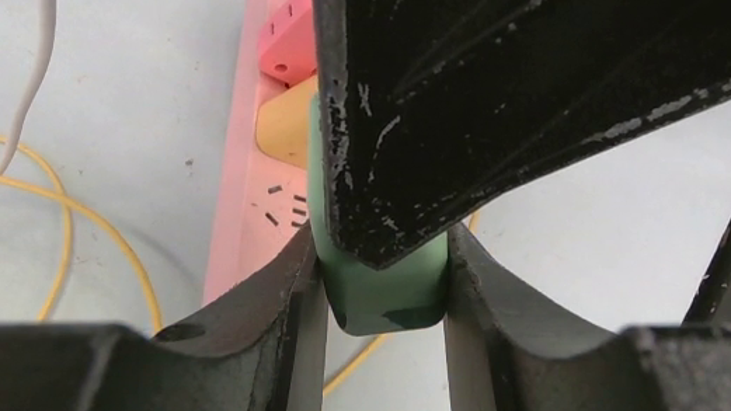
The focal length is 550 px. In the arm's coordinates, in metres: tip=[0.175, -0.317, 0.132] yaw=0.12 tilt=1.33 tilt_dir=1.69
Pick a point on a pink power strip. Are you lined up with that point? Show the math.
Pink power strip: at (260, 208)
Spot straight below the gripper: (383, 223)
Gap right in the image ≈ -0.054 m
Gap up in the image ≈ 0.034 m
Image right, in the arm's axes = (cos(yaw), sin(yaw)) = (cos(0.12), sin(0.12)) = (0.993, 0.120)
Image up, in the arm's axes = (-sin(yaw), cos(yaw)) = (-0.120, 0.993)
Move = gap right · image right + gap up · image up = -0.054 · (0.993, 0.120) + 0.034 · (-0.120, 0.993) = (-0.058, 0.027) m
New position = tip + move = (0.175, -0.317) + (-0.058, 0.027) = (0.117, -0.290) m
Length of the move = √((-0.058)² + 0.027²) = 0.064 m
Lined up (within 0.02 m)? 0.064 ≥ 0.02, so no
